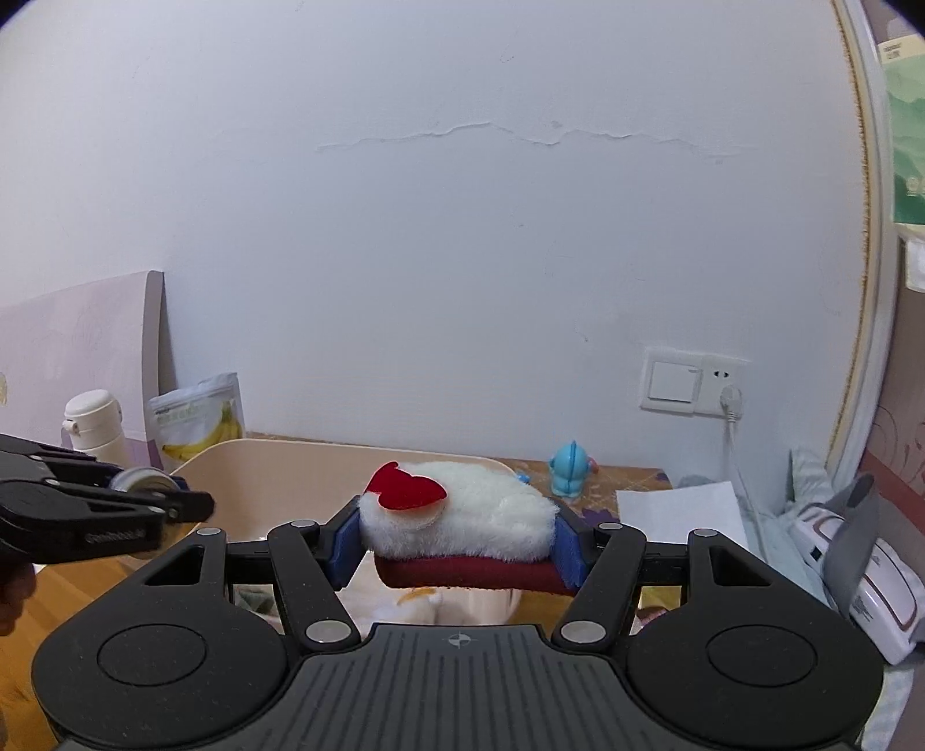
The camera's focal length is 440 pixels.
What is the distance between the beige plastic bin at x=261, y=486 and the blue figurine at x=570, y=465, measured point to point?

35.0cm

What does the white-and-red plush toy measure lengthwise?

5.8cm

